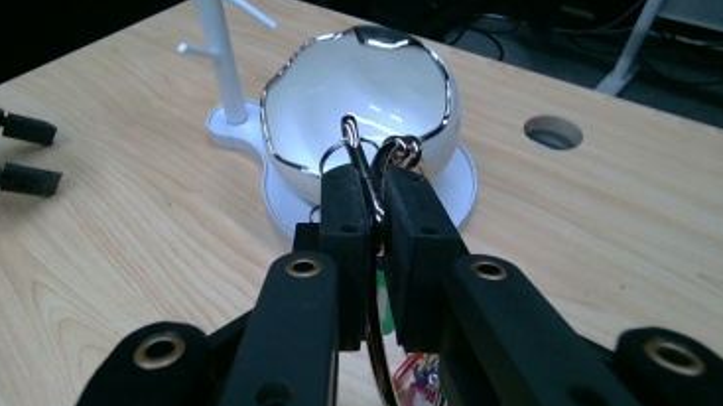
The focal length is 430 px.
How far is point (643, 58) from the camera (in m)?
1.580
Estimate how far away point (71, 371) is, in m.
0.260
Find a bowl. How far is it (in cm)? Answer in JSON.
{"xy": [363, 73], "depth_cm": 33.7}
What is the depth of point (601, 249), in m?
0.294
